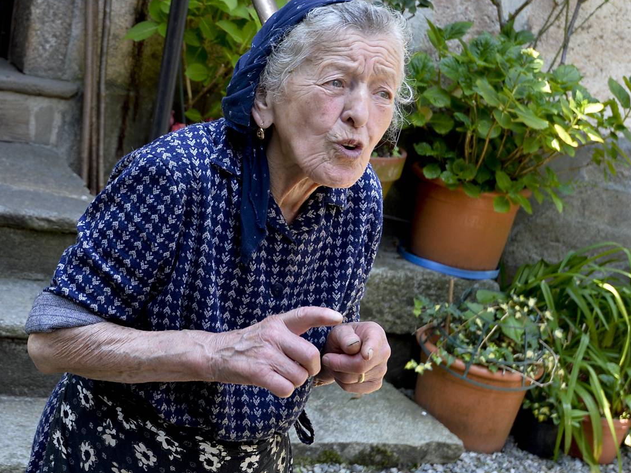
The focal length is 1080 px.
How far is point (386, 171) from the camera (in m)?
3.58
